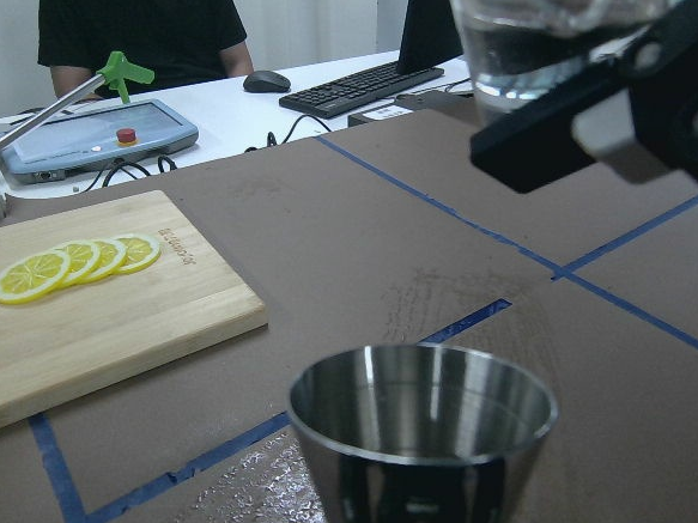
How far into the scene is the point at [121, 388], counting from the camera? Answer: 360 mm.
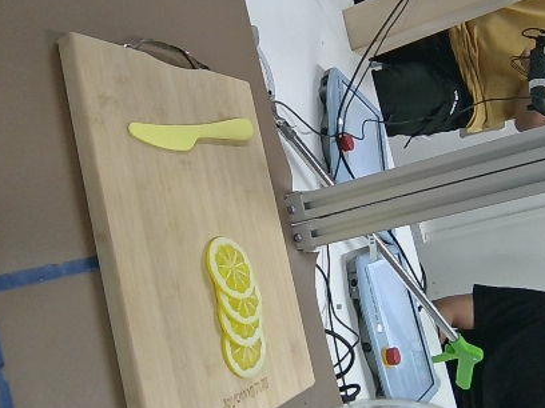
How far into the scene is the point at [15, 355], counting from the camera? Answer: 389 mm.
